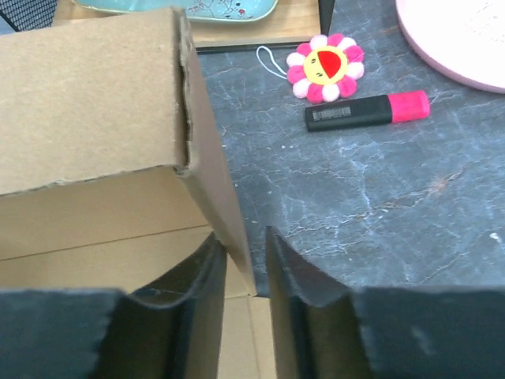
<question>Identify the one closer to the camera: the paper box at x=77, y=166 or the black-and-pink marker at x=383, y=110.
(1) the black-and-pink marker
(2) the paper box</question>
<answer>2</answer>
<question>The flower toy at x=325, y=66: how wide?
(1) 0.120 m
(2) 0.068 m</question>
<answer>2</answer>
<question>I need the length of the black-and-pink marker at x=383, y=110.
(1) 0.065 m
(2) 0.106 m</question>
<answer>2</answer>
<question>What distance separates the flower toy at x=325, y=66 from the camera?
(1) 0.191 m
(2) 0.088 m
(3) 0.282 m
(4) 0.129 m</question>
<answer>3</answer>
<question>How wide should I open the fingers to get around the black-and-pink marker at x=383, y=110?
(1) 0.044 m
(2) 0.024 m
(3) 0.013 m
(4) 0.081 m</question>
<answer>2</answer>
